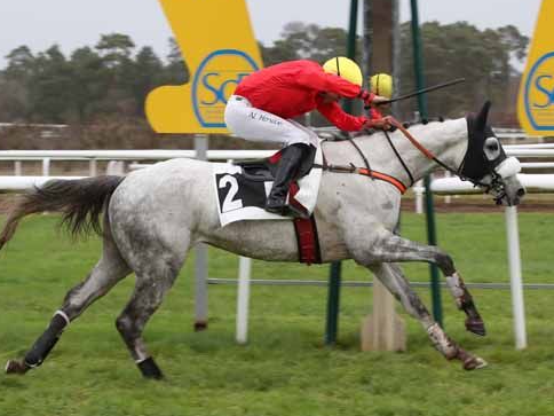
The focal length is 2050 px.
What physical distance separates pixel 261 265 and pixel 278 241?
28.6 ft

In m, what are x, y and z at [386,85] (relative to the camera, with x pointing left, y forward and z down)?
(-0.60, 11.30, -0.68)

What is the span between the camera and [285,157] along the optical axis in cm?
1052

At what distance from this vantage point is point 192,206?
35.0ft

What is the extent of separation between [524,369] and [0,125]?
33.1 metres

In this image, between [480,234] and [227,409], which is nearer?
[227,409]

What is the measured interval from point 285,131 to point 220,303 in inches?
197

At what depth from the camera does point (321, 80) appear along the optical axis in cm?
1029

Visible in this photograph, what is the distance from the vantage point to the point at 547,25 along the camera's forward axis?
12204 mm

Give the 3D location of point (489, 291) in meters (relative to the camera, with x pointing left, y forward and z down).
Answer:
(-1.71, 16.54, 0.67)

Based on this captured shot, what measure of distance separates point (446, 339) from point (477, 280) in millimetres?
6238

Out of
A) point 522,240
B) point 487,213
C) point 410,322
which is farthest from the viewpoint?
point 487,213

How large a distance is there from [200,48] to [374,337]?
235 centimetres

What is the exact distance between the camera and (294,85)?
10.6 metres

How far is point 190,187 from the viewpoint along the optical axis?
10714mm

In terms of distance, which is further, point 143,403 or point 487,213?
point 487,213

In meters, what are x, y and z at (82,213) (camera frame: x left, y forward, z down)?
(1.06, 11.20, 0.03)

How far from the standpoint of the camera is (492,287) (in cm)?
1297

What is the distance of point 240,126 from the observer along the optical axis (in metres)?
10.9

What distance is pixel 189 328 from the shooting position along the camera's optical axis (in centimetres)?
1334

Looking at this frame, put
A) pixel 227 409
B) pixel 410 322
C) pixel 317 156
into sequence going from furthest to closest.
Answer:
pixel 410 322, pixel 317 156, pixel 227 409

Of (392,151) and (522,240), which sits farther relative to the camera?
(522,240)

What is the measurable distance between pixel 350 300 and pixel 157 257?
517cm
